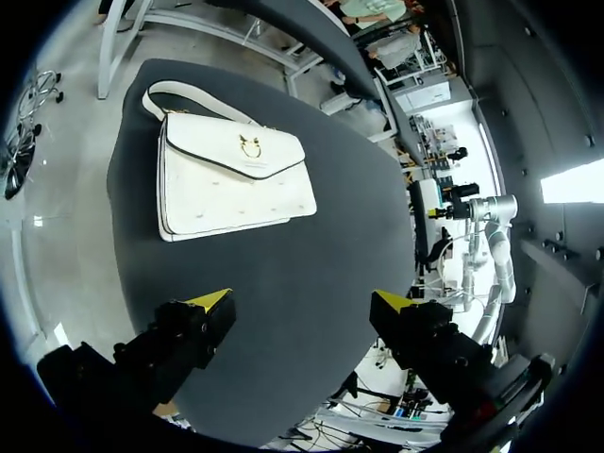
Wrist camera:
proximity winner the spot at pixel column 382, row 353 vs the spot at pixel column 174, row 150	The spot at pixel column 174, row 150
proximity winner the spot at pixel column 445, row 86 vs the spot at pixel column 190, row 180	The spot at pixel column 190, row 180
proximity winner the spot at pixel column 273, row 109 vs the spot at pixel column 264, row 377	The spot at pixel column 264, row 377
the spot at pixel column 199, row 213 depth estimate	16.0 cm
